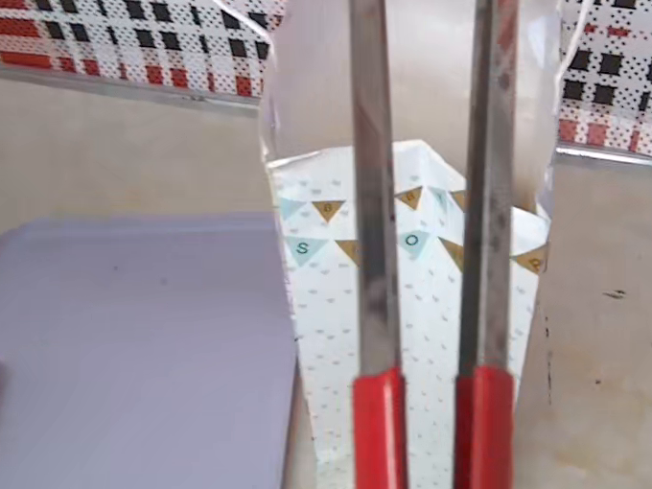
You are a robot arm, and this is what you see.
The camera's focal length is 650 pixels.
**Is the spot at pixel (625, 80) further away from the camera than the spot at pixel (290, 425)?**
Yes

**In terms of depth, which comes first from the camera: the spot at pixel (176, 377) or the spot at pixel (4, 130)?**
spot at pixel (176, 377)

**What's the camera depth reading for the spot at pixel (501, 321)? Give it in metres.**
0.072

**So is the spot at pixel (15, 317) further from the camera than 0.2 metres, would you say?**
Yes

